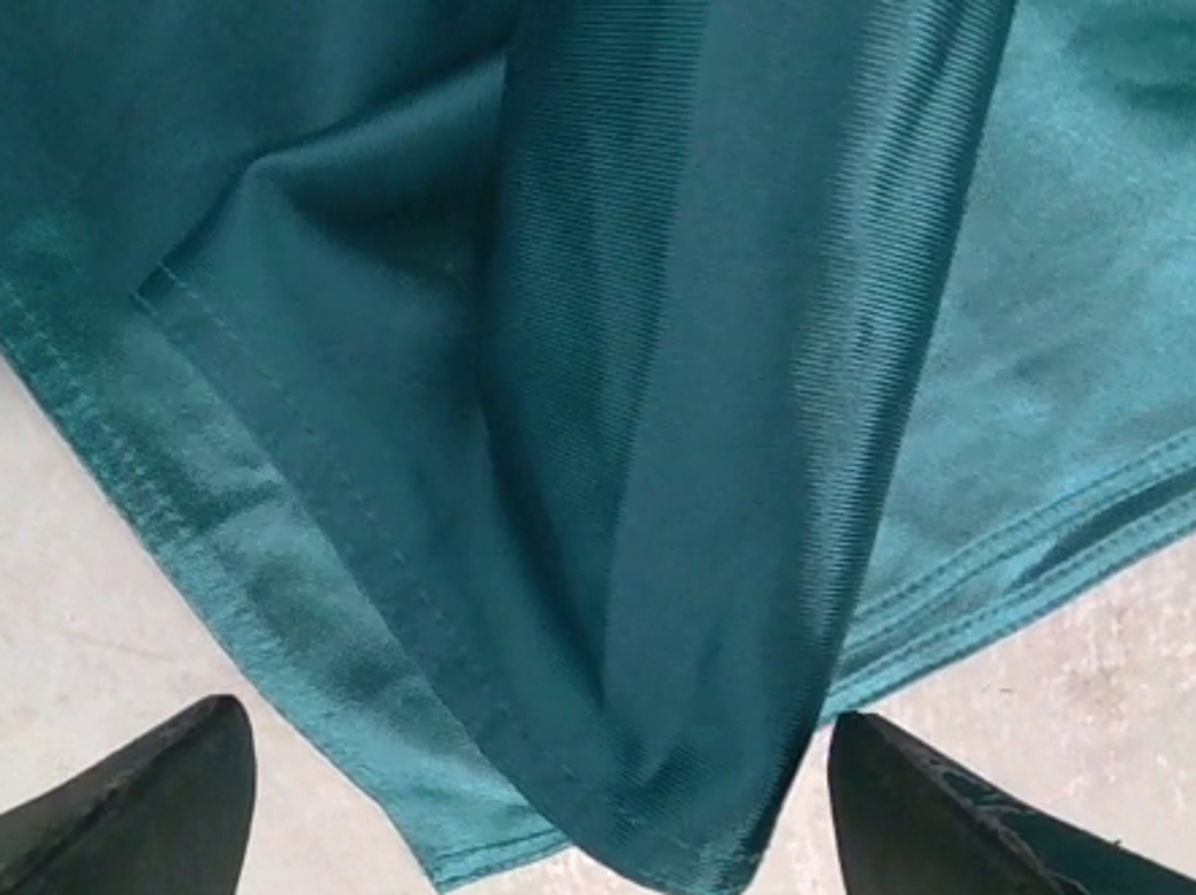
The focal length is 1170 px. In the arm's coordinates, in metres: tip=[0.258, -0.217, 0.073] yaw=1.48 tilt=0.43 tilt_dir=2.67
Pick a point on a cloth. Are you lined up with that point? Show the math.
Cloth: at (638, 324)
Going straight down, the gripper lands at: (533, 738)
Offset right in the picture ~ 0.013 m
Offset up in the picture ~ 0.052 m
Picture right, in the arm's axes = (cos(yaw), sin(yaw)) = (cos(1.48), sin(1.48)) = (0.091, 0.996)
Picture up, in the arm's axes = (-sin(yaw), cos(yaw)) = (-0.996, 0.091)
Move = offset right * picture right + offset up * picture up = 0.013 * (0.091, 0.996) + 0.052 * (-0.996, 0.091) = (-0.051, 0.018) m
Target = tip + move = (0.258, -0.217) + (-0.051, 0.018) = (0.207, -0.199) m
Distance to move = sqrt((-0.051)**2 + 0.018**2) = 0.054 m
Lined up (within 0.02 m)? 0.054 >= 0.02, so no
